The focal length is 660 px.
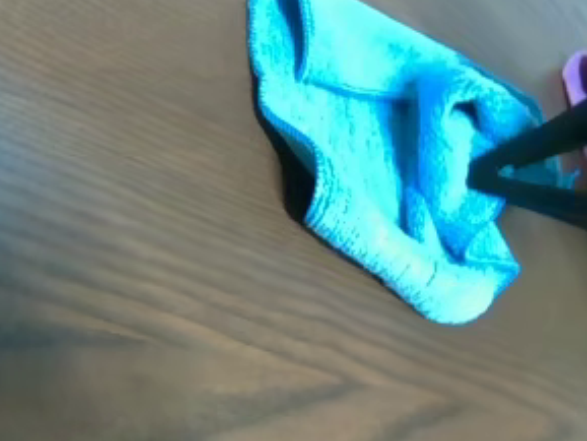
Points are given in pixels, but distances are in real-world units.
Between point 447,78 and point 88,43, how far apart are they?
0.199 meters

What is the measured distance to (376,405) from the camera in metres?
0.300

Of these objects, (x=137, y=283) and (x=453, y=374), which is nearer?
(x=137, y=283)

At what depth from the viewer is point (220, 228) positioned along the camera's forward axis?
269 millimetres

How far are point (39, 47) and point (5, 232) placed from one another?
77 millimetres

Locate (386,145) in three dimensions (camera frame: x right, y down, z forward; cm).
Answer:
(4.9, -4.0, 37.3)

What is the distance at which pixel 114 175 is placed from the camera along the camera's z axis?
24.1cm

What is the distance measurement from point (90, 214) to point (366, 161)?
172mm

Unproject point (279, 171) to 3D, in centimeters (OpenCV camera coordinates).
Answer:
(-0.8, -2.2, 30.9)

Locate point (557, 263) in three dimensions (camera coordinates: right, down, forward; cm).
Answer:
(18.1, 3.1, 49.2)

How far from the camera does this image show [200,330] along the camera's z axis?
0.243 meters

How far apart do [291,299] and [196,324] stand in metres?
0.055

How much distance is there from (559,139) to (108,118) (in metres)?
0.223

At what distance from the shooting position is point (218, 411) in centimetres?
23.6

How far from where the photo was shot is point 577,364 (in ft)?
1.501

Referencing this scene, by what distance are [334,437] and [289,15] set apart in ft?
0.693

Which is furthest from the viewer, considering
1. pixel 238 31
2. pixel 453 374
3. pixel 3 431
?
pixel 453 374

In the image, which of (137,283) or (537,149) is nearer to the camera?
(137,283)

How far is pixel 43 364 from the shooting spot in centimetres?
19.4

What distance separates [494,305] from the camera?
1.332 feet

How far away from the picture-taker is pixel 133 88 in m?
0.263

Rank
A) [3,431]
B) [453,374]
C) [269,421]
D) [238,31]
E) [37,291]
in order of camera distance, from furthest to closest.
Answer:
[453,374] > [238,31] > [269,421] > [37,291] > [3,431]
